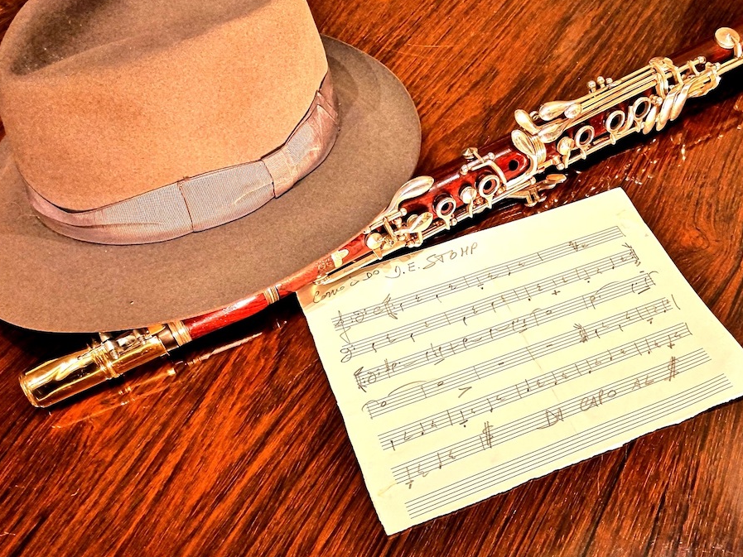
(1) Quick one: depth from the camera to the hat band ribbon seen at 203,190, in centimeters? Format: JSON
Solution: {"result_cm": 64.3}
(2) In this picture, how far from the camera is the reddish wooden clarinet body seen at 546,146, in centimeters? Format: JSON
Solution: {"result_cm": 72.8}
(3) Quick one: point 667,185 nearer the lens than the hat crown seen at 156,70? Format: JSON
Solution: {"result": false}
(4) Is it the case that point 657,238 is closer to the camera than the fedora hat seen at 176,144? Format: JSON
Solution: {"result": false}
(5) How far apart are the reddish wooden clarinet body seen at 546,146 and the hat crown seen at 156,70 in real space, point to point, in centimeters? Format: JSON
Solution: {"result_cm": 25.6}
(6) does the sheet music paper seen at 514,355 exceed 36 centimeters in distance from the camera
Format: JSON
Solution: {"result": true}
